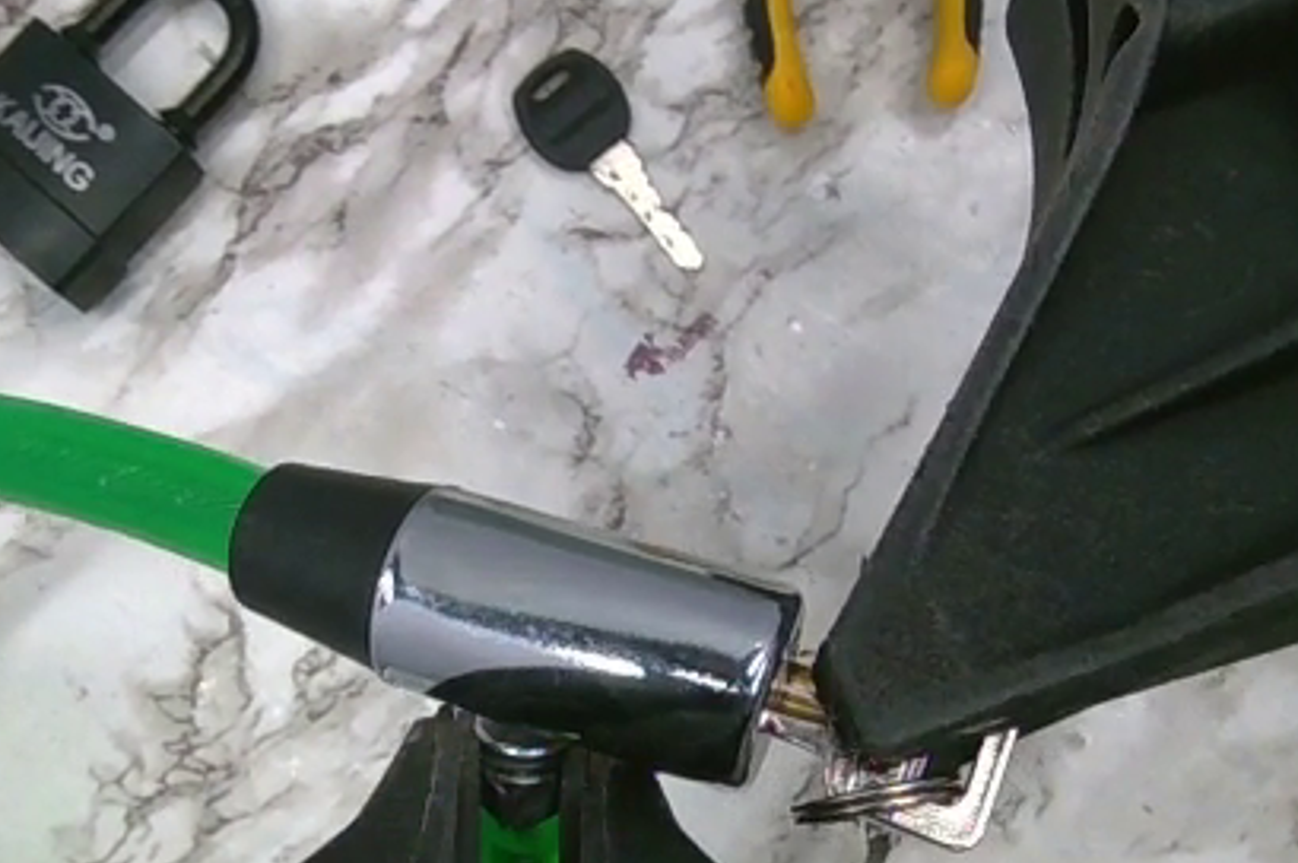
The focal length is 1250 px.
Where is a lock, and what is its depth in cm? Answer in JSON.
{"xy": [46, 150], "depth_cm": 29.3}
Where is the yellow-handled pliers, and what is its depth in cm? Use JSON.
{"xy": [953, 14], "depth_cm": 29.3}
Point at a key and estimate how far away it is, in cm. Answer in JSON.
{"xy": [572, 115], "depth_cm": 30.7}
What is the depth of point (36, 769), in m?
0.315
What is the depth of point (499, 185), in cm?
31.3
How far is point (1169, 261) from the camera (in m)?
0.128
